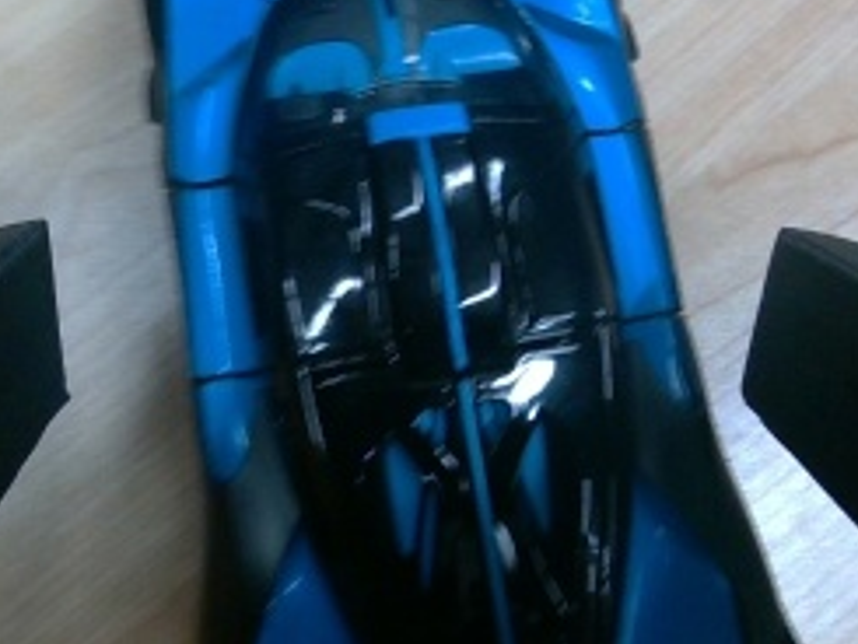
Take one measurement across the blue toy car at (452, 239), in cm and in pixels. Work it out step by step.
Physical span ≈ 6.1 cm
Edges: (183, 268), (660, 218)
Span in the image = sqrt((660 - 183)^2 + (268 - 218)^2) = 480 px
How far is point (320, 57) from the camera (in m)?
0.10
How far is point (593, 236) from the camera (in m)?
0.09
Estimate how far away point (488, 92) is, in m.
0.10
